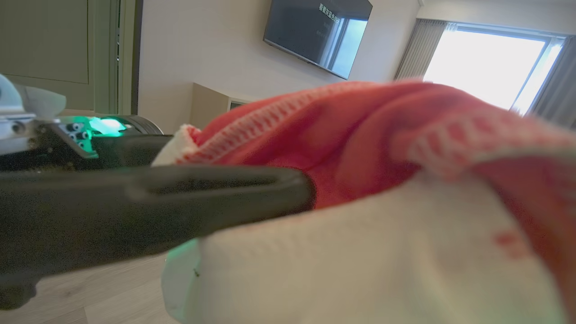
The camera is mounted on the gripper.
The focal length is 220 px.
Question: Does point 143,304 or point 395,43 sit farther from the camera?
A: point 395,43
B: point 143,304
Answer: A

Question: Is point 334,76 further away from the camera than point 430,55?
A: No
B: Yes
Answer: A

Question: what is distance of point 372,56 to the camera
A: 44 centimetres
B: 270 centimetres
C: 80 centimetres
D: 147 centimetres
Answer: B

